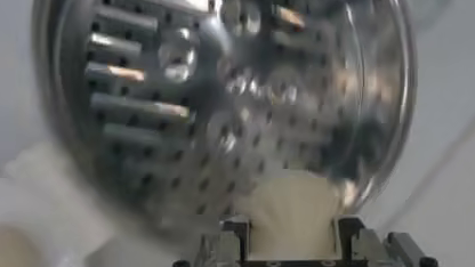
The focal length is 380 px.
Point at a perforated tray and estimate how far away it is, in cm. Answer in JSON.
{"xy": [238, 82], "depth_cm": 35.6}
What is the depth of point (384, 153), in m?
0.329
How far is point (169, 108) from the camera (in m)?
0.331
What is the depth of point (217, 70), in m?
0.346
